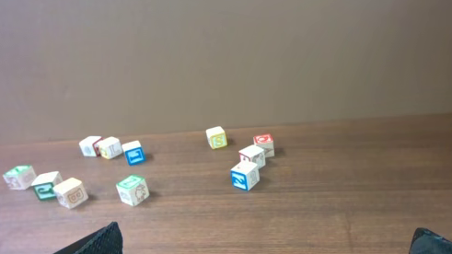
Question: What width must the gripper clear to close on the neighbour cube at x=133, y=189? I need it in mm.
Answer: 40 mm

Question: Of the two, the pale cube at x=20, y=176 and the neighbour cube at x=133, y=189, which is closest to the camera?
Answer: the neighbour cube

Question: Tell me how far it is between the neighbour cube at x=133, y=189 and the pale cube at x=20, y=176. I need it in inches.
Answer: 9 in

